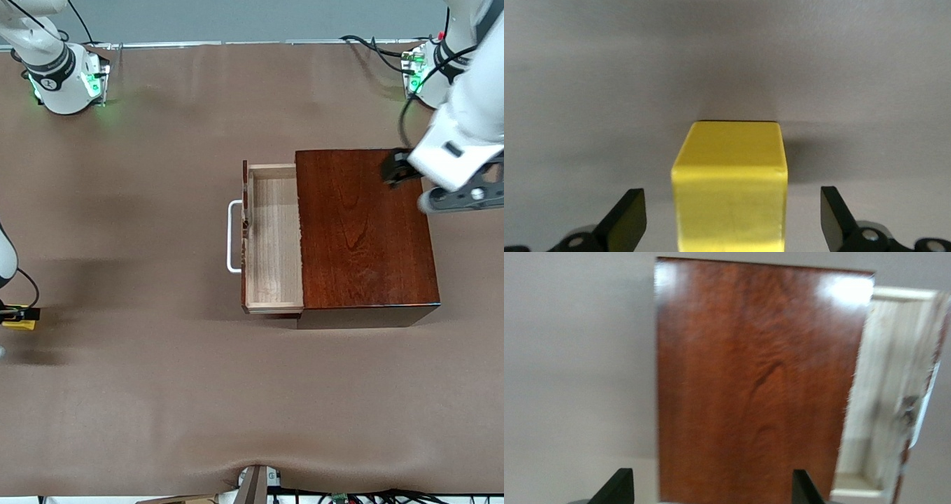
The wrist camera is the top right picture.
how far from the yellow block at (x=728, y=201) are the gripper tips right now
About 36 millimeters.
